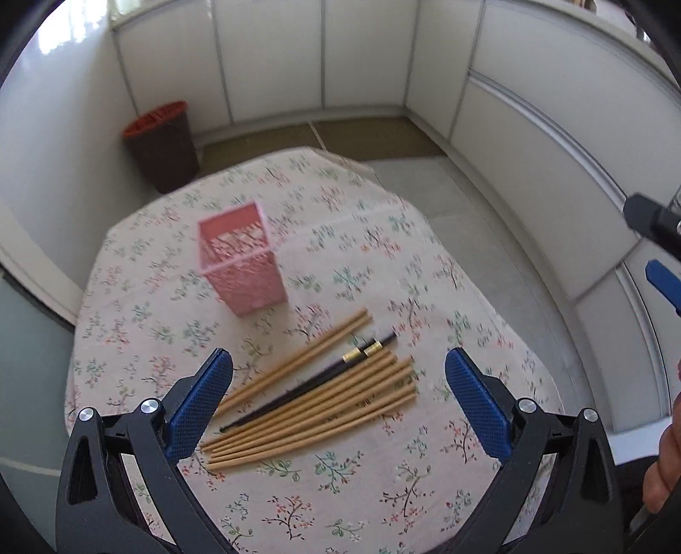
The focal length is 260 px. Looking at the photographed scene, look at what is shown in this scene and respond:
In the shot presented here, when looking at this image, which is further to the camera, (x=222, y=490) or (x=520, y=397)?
(x=520, y=397)

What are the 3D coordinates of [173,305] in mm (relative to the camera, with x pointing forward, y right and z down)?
(300, -224, 36)

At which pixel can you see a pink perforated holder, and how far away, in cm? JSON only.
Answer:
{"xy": [243, 264], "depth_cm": 22.7}

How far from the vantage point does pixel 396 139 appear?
3.276ft

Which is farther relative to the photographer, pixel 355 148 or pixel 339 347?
pixel 355 148

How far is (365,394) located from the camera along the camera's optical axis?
250 mm

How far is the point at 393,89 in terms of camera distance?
97.2 centimetres

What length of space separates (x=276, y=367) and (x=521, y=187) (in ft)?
2.56

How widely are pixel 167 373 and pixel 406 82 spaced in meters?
1.34

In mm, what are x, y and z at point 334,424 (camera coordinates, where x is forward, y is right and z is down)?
(234, -6, 145)

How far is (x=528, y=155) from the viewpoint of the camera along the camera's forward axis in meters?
0.53

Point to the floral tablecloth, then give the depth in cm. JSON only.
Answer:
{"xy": [383, 273], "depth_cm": 33.3}

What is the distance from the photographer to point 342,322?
29.4 cm

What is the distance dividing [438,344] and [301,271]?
0.19m

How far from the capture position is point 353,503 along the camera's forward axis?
191 mm

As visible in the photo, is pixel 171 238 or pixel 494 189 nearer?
pixel 171 238

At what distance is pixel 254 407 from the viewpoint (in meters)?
0.24

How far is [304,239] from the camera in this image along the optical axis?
35.9cm

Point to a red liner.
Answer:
(156, 119)

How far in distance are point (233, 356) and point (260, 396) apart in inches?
2.24
